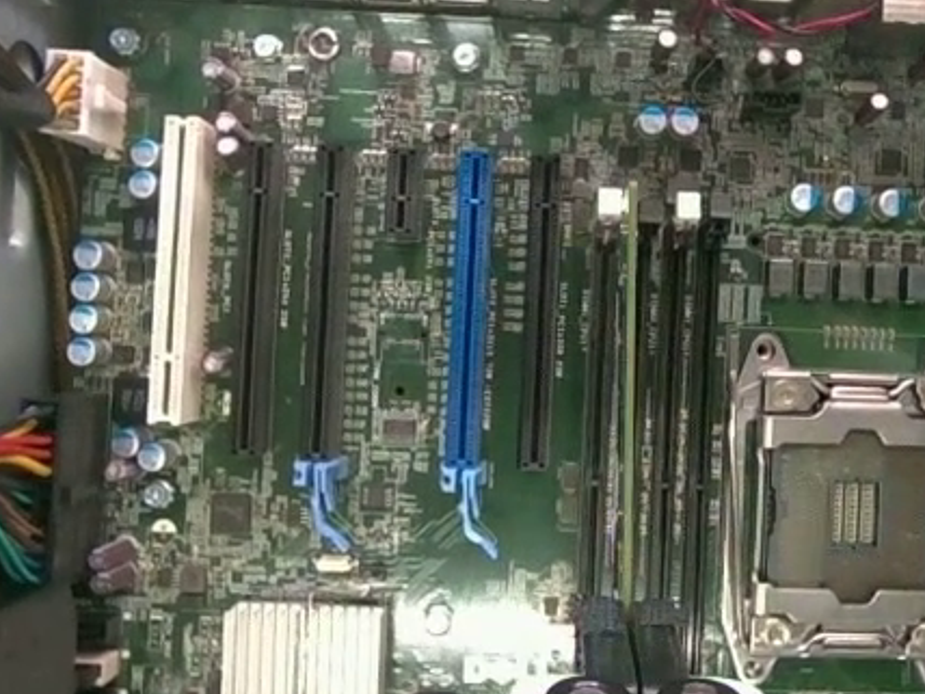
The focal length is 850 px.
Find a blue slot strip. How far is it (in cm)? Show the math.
Pixel: (463, 422)
Endpoints: (464, 152), (469, 539)
Span in the image = √((469 − 464)² + (539 − 152)²) = 387 px
Physical span ≈ 10.9 cm
Distance = focal length × physical span ÷ span in the image = 850 × 10.9 ÷ 387 = 23.9 cm
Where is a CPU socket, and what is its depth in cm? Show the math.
Pixel: (852, 526)
Endpoints: (854, 656), (867, 373)
Span in the image = √((867 − 854)² + (656 − 373)²) = 283 px
Physical span ≈ 8.4 cm
Distance = focal length × physical span ÷ span in the image = 850 × 8.4 ÷ 283 = 25.2 cm
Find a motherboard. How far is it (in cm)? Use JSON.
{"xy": [483, 325], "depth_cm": 25.0}
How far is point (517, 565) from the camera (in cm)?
25.2
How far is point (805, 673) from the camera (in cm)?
25.4
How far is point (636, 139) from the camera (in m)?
0.256
